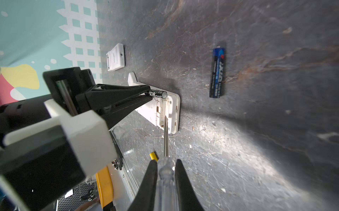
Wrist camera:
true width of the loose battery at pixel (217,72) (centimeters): 1
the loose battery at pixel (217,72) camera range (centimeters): 11
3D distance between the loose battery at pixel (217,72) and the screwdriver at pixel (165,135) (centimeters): 8
